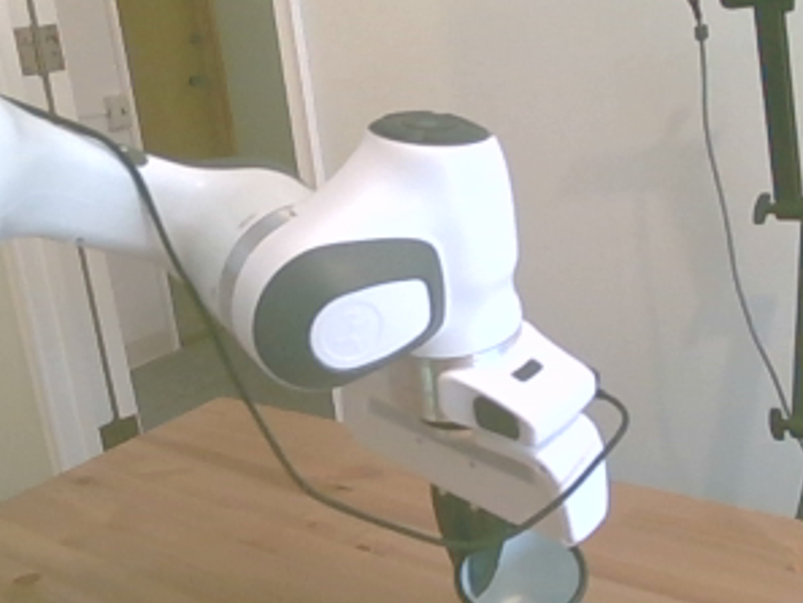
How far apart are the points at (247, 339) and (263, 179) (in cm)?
11.2
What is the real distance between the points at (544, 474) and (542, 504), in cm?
2.8
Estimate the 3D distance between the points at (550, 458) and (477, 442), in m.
0.07
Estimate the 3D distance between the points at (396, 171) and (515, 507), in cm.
23.1
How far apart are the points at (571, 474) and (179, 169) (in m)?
0.29
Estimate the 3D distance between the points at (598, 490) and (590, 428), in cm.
3.8
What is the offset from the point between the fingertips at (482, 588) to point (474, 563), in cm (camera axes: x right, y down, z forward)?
-0.8, -2.4, -2.6
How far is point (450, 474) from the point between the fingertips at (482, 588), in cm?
11.4
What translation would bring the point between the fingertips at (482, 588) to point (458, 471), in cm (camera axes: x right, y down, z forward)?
-2.2, -9.4, -6.9
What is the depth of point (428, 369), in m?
0.63
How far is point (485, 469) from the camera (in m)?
0.67
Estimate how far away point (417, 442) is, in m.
0.71
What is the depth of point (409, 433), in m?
0.71
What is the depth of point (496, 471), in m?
0.66
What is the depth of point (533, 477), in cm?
64.3
